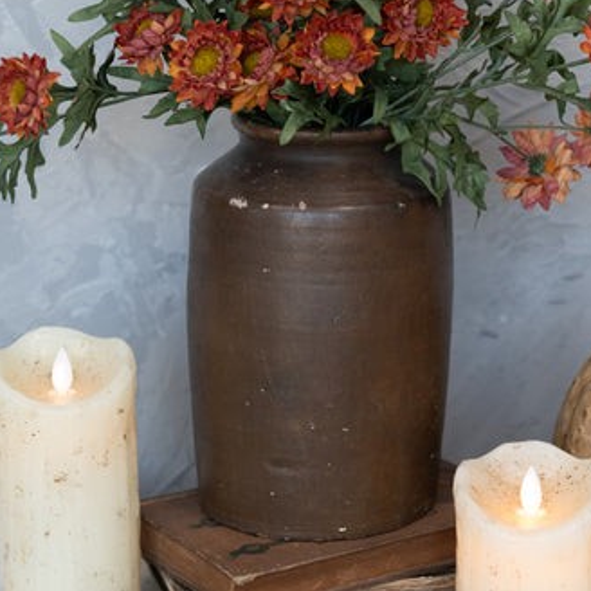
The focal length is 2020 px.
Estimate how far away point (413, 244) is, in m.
1.126
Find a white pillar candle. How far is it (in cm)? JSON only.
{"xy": [63, 494], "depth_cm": 111.3}
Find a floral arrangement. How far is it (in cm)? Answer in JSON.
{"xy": [343, 9], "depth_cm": 108.6}
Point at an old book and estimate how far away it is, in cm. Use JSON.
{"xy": [285, 563], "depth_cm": 111.9}
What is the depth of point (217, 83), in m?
1.040
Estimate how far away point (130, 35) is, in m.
1.081
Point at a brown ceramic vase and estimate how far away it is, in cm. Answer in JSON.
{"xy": [318, 334], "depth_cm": 111.6}
